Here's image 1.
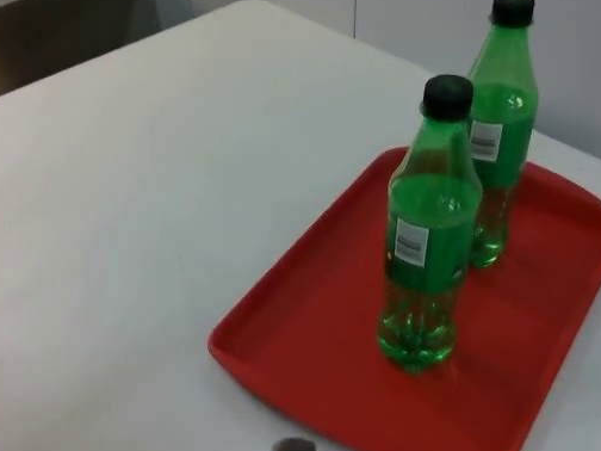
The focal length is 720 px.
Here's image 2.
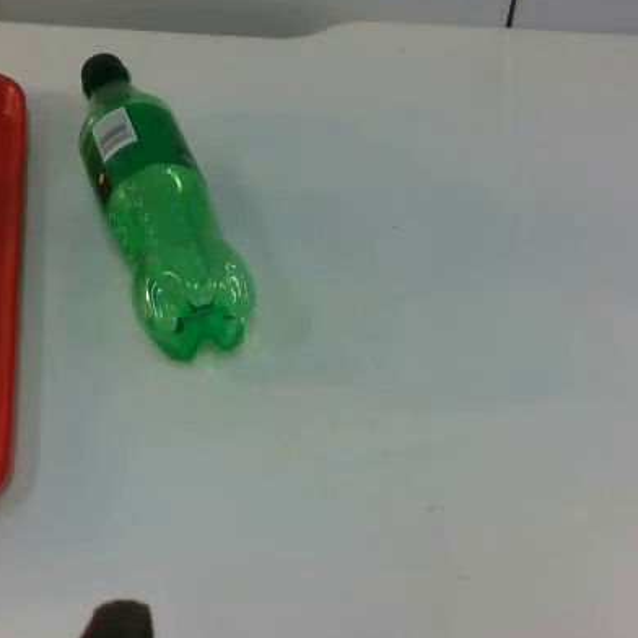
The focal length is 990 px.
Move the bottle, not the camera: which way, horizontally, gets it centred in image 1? left
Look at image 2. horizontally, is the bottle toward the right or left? left
